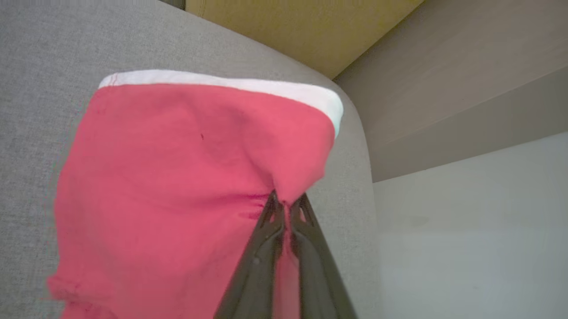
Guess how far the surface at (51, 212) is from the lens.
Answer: That's 13.7 cm.
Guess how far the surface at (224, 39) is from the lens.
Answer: That's 26.7 cm.
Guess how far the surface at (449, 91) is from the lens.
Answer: That's 29.7 cm.
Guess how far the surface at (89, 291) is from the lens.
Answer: That's 13.0 cm.
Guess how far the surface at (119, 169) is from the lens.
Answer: That's 13.4 cm.
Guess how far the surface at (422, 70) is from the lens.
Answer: That's 33.2 cm.
